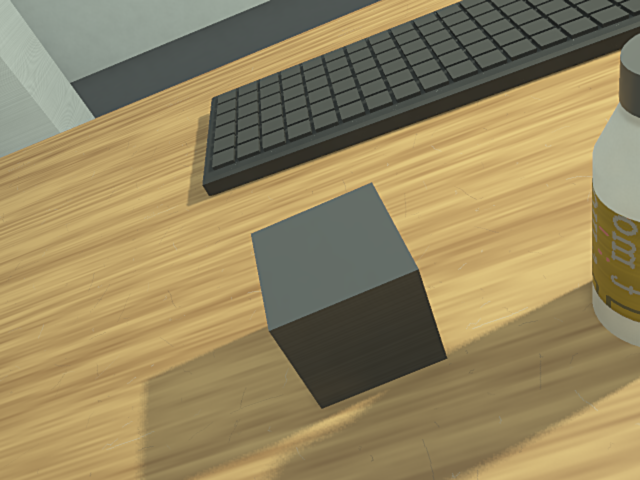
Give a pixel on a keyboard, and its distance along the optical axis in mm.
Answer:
(403, 80), 363 mm

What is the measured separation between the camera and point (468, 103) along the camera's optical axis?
0.35 m

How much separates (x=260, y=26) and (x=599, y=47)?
2.64 meters

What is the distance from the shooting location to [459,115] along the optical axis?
13.46 inches

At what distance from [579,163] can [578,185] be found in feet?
0.06

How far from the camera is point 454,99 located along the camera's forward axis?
0.34 meters

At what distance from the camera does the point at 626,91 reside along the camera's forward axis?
5.71 inches

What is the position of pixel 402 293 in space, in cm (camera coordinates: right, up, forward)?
(3.0, -1.9, 19.1)

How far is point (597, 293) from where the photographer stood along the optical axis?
0.665 feet

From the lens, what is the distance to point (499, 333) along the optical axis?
0.22m

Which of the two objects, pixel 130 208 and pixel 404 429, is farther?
pixel 130 208

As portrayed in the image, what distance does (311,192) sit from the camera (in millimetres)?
337

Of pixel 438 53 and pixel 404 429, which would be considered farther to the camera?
pixel 438 53

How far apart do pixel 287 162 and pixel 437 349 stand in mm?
187

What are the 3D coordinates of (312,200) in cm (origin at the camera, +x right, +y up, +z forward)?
(-0.5, 2.5, 33.1)

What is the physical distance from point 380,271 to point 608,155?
3.17 inches

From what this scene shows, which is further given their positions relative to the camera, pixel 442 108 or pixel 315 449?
pixel 442 108

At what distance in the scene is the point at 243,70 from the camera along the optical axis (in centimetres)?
51.5
